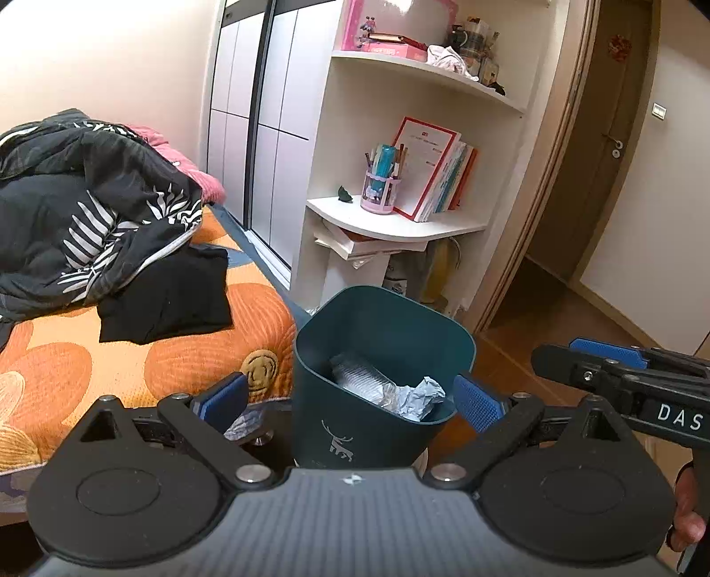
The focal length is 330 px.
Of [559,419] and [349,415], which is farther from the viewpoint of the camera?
[349,415]

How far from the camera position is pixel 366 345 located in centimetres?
59.5

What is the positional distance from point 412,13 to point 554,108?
50.4 centimetres

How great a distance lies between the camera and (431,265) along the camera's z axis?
104.0 cm

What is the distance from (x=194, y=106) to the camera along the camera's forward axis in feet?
4.542

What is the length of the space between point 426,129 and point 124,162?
30.72 inches

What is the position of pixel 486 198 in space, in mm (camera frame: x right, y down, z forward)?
(446, -323, 1006)

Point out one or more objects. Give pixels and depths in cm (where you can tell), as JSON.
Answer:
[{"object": "clear plastic bottle", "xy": [360, 377]}, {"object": "dark teal bin", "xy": [337, 400], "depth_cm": 37.0}, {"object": "dark leaf-print quilt", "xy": [89, 213], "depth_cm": 44.8}, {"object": "bed", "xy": [200, 355], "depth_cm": 43.2}]

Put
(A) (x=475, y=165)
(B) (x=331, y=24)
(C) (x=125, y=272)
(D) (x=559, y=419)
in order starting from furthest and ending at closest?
(A) (x=475, y=165) → (B) (x=331, y=24) → (C) (x=125, y=272) → (D) (x=559, y=419)

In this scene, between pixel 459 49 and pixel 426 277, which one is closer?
pixel 459 49

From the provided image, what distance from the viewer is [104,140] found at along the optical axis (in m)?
0.433

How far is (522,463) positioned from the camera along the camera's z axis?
2.30 inches

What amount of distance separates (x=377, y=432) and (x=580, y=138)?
6.862ft

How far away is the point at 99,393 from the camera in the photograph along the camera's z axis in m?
0.337

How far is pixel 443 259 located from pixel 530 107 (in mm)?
603

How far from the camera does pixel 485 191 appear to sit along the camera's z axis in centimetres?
100.0

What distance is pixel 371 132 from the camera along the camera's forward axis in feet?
2.843

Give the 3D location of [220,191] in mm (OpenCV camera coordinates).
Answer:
(-366, -291, 842)
